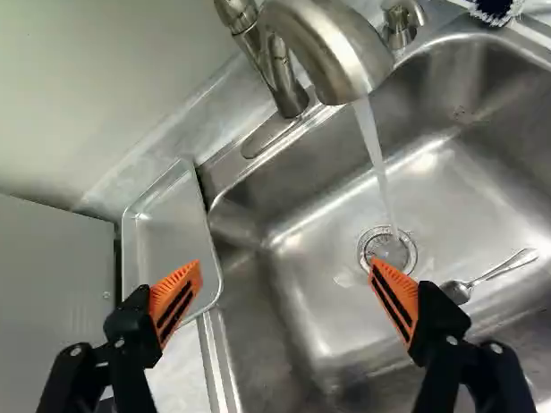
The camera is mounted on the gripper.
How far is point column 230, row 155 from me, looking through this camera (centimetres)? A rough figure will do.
That's 45 centimetres.
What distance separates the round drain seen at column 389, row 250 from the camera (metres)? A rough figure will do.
It's 0.44 metres away.
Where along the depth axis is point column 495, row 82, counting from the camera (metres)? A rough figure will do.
About 0.30 metres.
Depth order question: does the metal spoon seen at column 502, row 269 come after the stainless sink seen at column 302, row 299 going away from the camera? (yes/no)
No
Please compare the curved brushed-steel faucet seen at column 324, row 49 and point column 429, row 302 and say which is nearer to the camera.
Going with point column 429, row 302.
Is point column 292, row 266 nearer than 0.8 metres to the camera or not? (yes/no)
Yes
